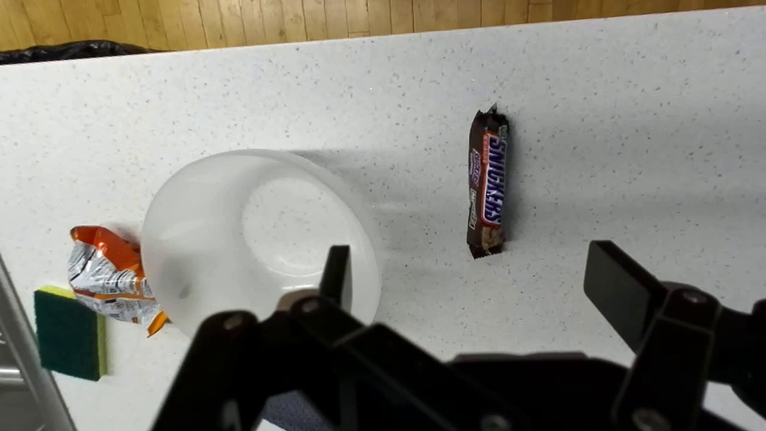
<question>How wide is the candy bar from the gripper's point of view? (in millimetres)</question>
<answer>32 millimeters.</answer>
